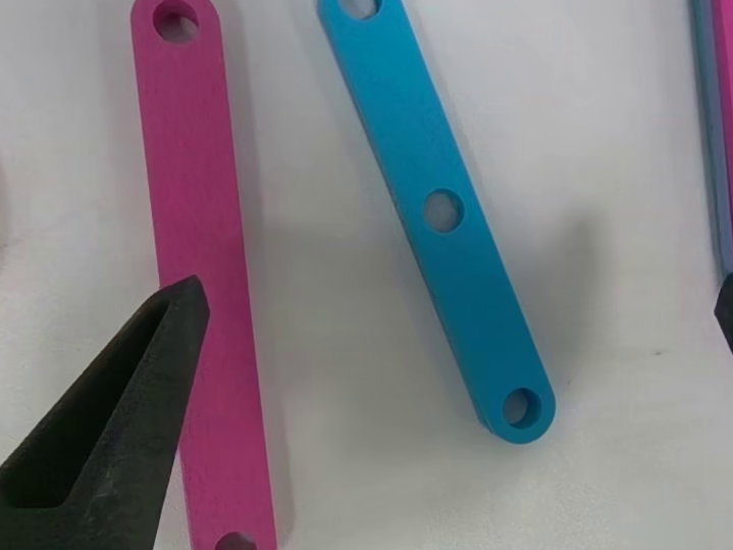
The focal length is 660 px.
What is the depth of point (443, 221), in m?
0.156
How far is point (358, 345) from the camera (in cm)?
15.4
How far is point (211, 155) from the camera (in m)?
0.138
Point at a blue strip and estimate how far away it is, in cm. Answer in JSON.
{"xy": [376, 50], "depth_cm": 14.8}
